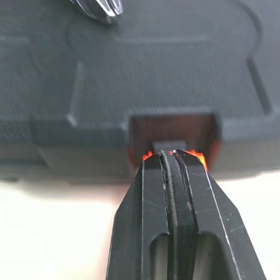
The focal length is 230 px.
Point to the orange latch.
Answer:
(201, 155)

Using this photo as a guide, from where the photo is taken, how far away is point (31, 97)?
0.10 metres

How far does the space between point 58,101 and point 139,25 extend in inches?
2.27

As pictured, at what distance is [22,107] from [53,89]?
14mm

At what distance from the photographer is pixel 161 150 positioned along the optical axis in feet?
0.29

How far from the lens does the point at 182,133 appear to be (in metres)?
0.09

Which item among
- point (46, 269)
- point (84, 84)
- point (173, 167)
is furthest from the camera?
point (46, 269)

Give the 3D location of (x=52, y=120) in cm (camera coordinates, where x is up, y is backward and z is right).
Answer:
(0.8, -9.0, -3.4)

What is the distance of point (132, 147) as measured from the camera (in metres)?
0.09

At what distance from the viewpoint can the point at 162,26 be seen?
0.11 m

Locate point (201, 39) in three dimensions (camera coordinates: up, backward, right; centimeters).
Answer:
(4.9, -10.9, 3.0)

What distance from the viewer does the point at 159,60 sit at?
9.9cm

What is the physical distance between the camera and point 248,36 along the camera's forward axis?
0.351 ft

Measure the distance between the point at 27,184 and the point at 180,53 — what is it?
4.73 inches

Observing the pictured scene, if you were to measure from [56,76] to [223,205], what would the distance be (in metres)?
0.08

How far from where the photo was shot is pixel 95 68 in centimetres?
10.1

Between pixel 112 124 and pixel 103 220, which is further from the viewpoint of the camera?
pixel 103 220

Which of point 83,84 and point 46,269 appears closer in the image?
point 83,84
